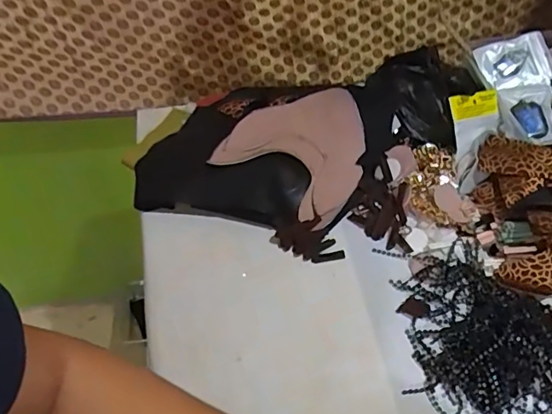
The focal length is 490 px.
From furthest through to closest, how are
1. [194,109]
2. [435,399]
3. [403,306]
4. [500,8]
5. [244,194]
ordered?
[500,8] > [194,109] > [244,194] > [403,306] > [435,399]

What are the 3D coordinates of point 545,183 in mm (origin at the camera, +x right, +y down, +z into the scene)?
(297, -26, 529)

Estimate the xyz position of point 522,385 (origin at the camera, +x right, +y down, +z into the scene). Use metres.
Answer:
(0.235, 0.170, 0.459)

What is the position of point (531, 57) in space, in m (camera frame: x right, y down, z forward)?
(0.343, -0.201, 0.644)

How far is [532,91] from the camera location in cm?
62.8

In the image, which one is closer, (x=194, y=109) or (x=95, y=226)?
(x=194, y=109)

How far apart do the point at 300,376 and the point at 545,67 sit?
511 millimetres

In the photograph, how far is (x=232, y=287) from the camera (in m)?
0.527

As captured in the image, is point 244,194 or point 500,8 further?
point 500,8

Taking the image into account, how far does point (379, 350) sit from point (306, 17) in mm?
476

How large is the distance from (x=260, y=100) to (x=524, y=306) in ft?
1.335

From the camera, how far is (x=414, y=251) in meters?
0.555

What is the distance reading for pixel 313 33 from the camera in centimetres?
73.5

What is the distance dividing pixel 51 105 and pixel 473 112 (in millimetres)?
617

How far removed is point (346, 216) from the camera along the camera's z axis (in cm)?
57.8

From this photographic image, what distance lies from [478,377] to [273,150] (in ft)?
1.105

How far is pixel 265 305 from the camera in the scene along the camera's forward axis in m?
0.522

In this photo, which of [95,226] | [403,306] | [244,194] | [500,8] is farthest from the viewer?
[95,226]

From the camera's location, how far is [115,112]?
798mm

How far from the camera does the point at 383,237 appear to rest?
1.858ft

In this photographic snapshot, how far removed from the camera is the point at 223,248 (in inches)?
21.74

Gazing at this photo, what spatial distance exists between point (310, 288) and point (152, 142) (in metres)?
0.272
